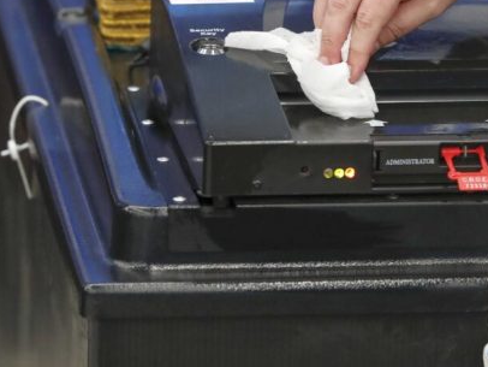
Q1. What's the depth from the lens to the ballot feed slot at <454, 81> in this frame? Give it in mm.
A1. Looks like 1902mm.

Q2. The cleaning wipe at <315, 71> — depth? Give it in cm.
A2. 185.5cm, roughly.

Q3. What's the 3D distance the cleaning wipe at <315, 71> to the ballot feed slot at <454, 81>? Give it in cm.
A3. 11.2cm or so.

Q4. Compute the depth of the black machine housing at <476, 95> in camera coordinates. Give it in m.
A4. 1.908m or so.

